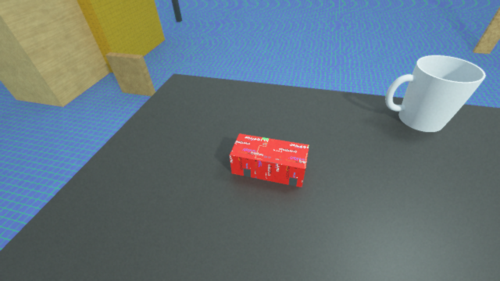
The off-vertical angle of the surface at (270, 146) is 90 deg.
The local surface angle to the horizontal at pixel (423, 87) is 86 deg.
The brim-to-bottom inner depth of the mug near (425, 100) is 9 centimetres.
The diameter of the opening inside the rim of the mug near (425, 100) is 8 centimetres.
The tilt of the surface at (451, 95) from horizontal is 86 deg.
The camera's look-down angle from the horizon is 43 deg.
